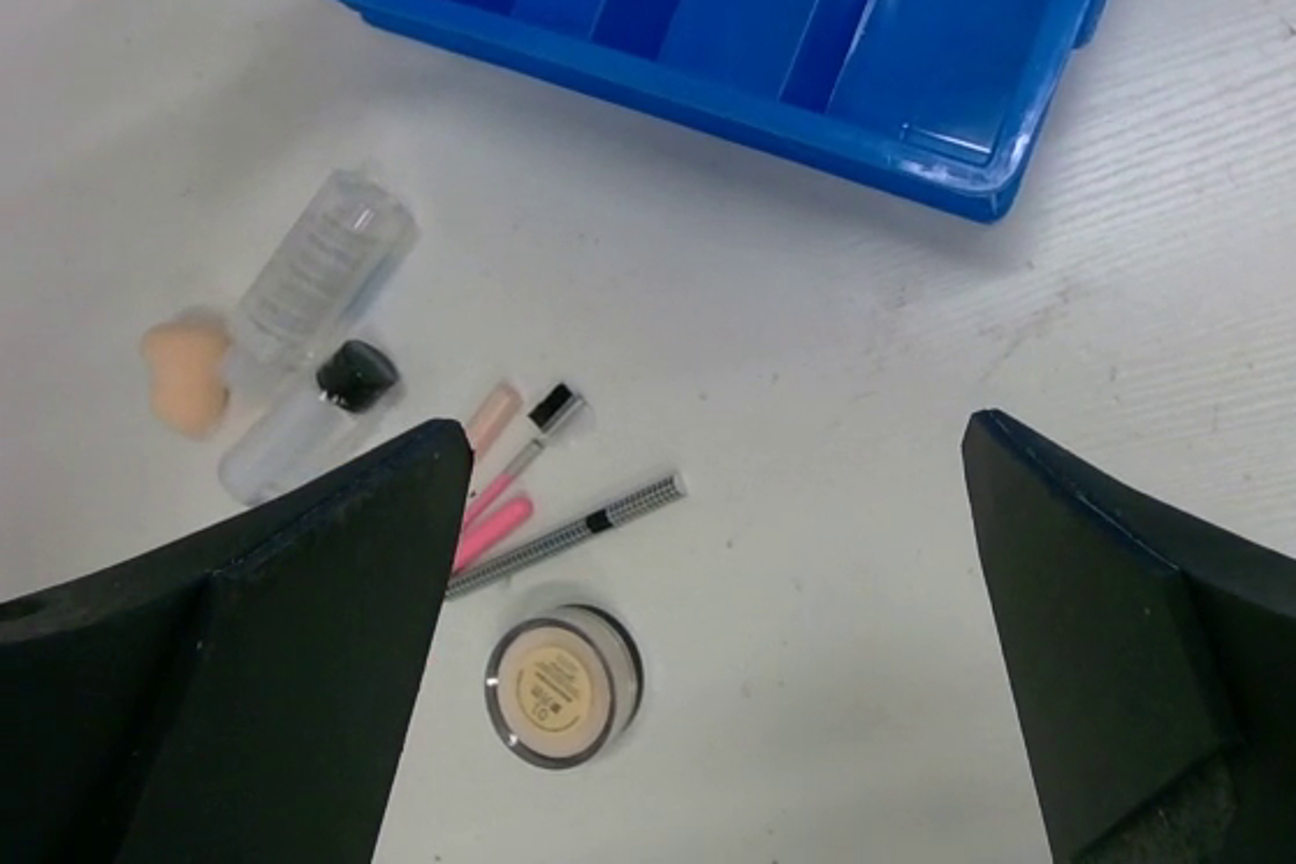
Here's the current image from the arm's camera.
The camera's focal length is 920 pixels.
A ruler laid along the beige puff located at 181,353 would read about 5.6 centimetres.
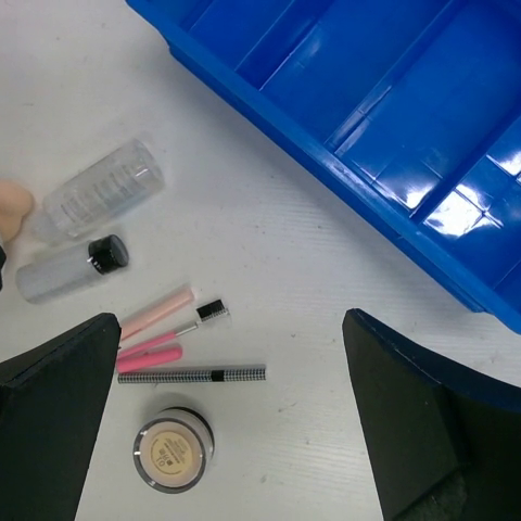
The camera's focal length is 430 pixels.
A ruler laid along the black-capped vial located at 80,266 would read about 9.5 centimetres.
